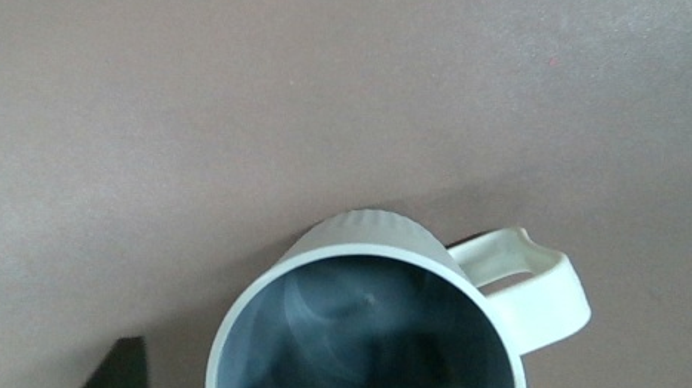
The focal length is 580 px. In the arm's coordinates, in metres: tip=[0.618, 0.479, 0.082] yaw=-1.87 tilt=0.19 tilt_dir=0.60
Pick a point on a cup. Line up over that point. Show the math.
Cup: pixel (337, 359)
Going straight down, the gripper lands at: (305, 309)
Offset right in the image: about 0.013 m
Offset up in the image: about -0.017 m
Image right, in the arm's axes = (cos(yaw), sin(yaw)) = (cos(-1.87), sin(-1.87)) = (-0.295, -0.956)
Image up, in the arm's axes = (-sin(yaw), cos(yaw)) = (0.956, -0.295)
Move = offset right * image right + offset up * image up = 0.013 * (-0.295, -0.956) + (-0.017) * (0.956, -0.295) = (-0.020, -0.007) m
Target = tip + move = (0.618, 0.479) + (-0.020, -0.007) = (0.598, 0.472) m
Distance to move = sqrt((-0.020)^2 + (-0.007)^2) = 0.021 m
Lined up before moving (within 0.02 m)? 0.021 >= 0.02, so no
